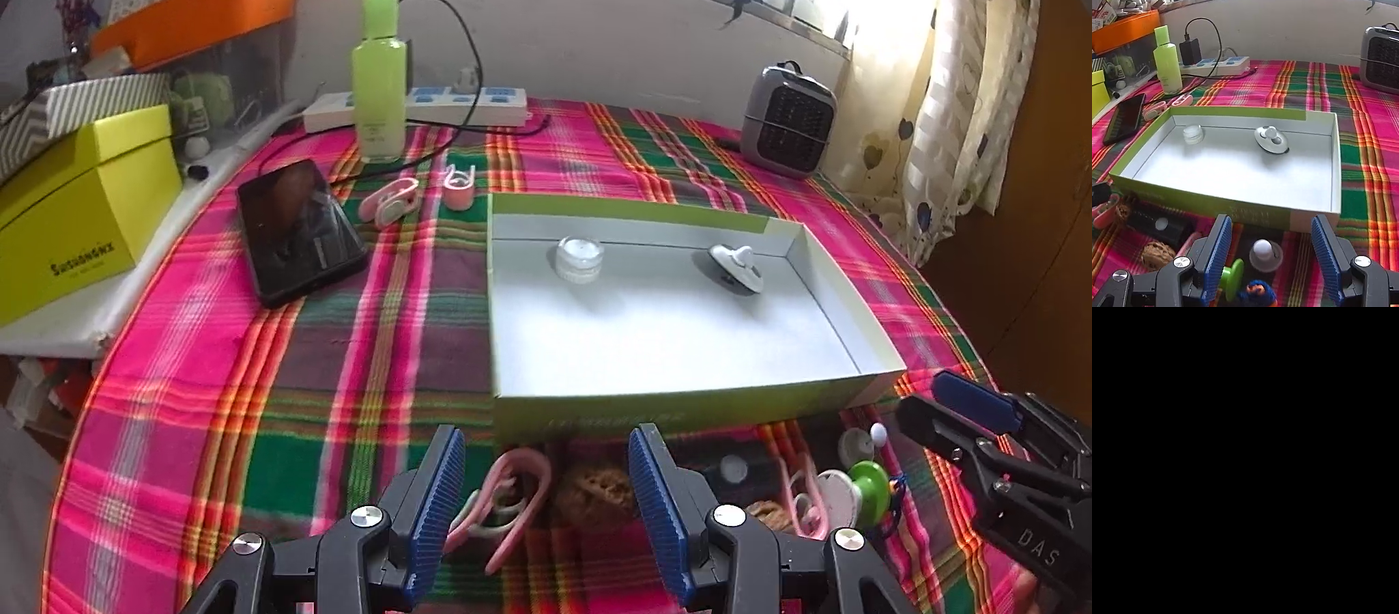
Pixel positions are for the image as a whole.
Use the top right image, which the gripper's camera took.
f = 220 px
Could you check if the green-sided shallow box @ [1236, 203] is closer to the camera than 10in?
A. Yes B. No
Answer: A.
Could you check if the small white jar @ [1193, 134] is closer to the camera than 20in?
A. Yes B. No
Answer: A.
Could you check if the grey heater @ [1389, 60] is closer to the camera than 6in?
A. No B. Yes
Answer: A.
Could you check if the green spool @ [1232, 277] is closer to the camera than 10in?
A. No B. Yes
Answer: B.
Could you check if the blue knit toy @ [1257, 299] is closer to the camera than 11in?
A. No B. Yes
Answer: B.
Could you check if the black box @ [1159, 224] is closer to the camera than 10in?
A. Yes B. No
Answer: A.
